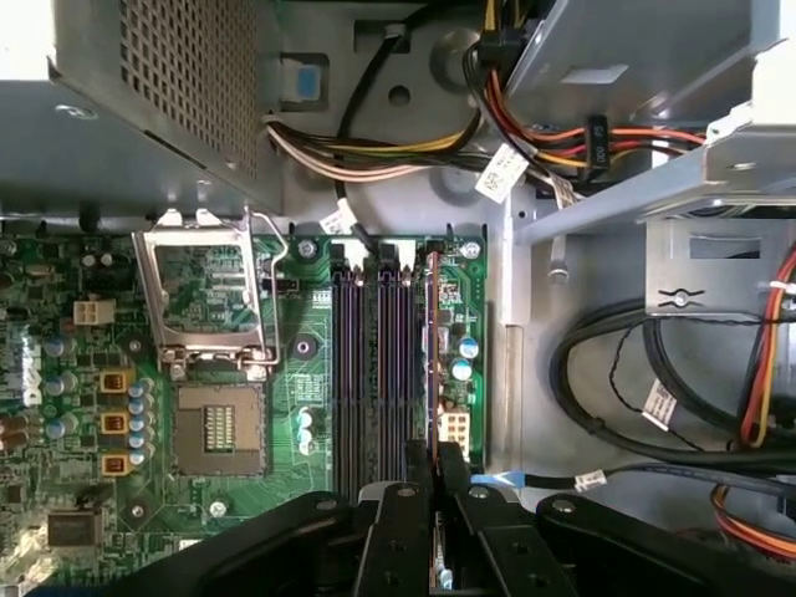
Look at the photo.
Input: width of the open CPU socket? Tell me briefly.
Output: Approximately 3.9 centimeters.
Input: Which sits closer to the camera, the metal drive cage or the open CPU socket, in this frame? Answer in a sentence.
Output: The metal drive cage is closer to the camera.
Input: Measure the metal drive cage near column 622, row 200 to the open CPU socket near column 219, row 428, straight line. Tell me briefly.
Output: Looks like 18.5 centimeters.
